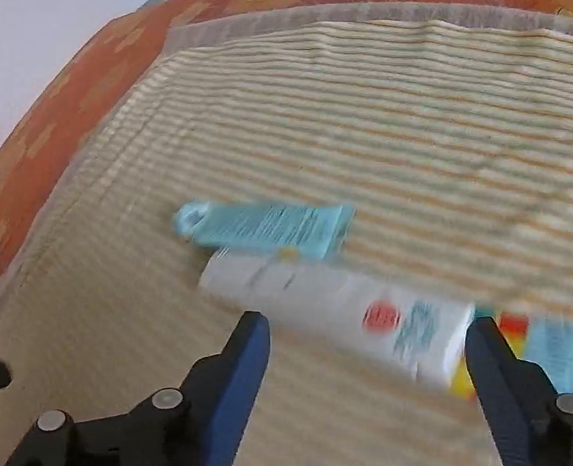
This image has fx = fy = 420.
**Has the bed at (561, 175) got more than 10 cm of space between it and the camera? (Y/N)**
Y

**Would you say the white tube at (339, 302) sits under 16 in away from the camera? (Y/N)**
Y

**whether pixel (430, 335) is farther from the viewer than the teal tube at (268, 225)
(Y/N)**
N

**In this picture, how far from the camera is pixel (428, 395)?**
Maybe 15.0 cm.

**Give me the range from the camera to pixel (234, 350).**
It's about 9.8 cm away.

